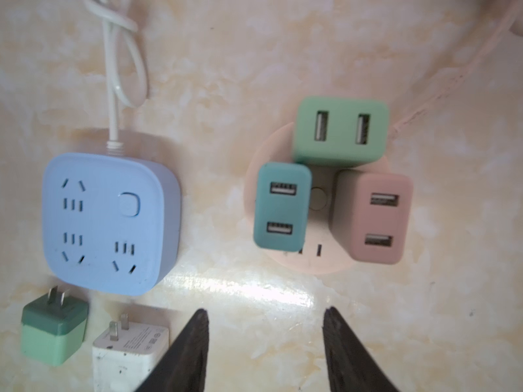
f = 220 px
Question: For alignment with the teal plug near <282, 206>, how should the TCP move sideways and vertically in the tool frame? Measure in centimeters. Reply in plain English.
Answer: The horizontal and vertical correction to target the teal plug near <282, 206> is 1.0 centimeters to the right and 3.7 centimeters up.

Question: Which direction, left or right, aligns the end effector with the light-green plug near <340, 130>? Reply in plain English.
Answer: Measured against the claw, the light-green plug near <340, 130> lies right.

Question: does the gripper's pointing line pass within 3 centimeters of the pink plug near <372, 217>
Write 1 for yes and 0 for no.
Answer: 0

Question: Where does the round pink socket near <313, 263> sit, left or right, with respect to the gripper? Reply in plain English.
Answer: Relative to my fingers, the round pink socket near <313, 263> is on my right.

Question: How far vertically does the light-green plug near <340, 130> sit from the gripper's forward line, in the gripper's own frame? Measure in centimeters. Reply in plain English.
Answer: According to the wrist camera, the light-green plug near <340, 130> sits relative to the claw's center line at 6.8 centimeters up.

